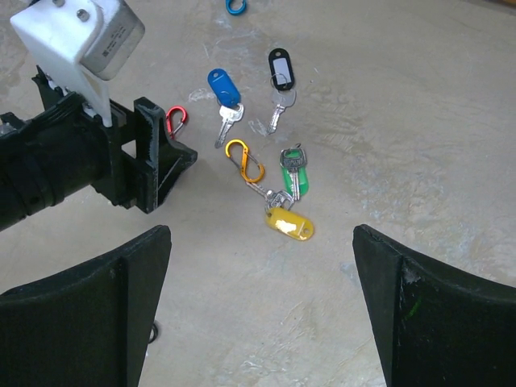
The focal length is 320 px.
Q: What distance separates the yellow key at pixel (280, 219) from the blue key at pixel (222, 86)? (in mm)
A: about 154 mm
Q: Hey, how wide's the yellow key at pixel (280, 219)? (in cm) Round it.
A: about 2 cm
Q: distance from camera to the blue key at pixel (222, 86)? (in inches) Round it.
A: about 13 in
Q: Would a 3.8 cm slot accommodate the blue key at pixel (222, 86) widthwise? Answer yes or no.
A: yes
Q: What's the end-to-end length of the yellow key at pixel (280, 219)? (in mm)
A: about 50 mm
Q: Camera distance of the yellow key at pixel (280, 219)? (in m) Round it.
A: about 0.31 m
